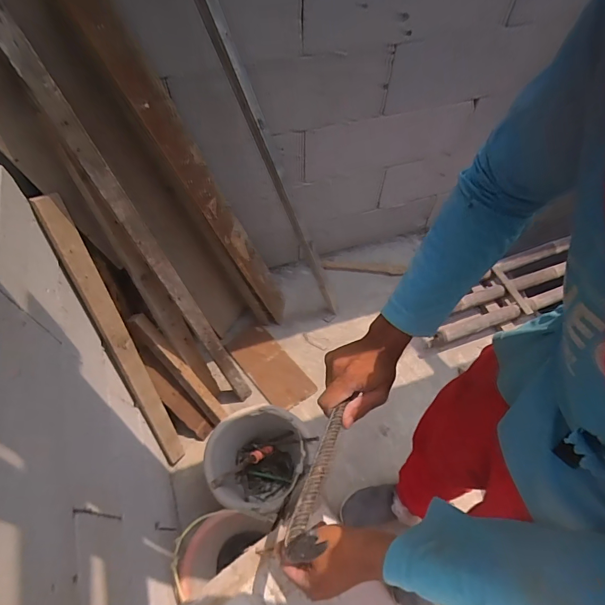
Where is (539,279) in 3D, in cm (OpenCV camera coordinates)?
(93.5, -8.8, 149.2)

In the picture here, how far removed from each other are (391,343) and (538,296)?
1229 mm

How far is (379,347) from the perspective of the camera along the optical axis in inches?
19.75

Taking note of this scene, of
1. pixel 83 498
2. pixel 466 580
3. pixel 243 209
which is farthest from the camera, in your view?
pixel 243 209

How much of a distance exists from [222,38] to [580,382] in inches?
32.99

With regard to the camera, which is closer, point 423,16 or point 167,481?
point 423,16

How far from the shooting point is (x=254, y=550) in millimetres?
489

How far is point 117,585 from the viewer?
0.654 m

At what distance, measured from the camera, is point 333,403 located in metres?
0.454

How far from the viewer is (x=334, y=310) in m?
1.495

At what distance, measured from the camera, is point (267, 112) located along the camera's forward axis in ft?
3.330

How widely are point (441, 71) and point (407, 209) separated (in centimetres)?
54.1

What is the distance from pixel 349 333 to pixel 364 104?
31.05 inches

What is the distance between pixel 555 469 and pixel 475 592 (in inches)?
6.29

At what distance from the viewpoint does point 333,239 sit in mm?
1527

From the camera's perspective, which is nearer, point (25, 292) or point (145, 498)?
point (25, 292)

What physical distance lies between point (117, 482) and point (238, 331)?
688 millimetres

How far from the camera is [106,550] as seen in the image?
66.4 centimetres

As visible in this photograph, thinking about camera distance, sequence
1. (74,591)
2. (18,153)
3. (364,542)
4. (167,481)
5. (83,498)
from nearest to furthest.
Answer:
(364,542), (74,591), (83,498), (18,153), (167,481)

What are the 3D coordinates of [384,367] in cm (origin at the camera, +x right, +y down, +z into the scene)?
(10.5, 8.3, 48.6)

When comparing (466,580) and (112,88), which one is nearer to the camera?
(466,580)

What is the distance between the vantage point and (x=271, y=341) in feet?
4.643

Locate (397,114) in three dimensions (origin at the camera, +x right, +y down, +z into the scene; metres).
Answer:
(0.284, -0.556, 1.132)
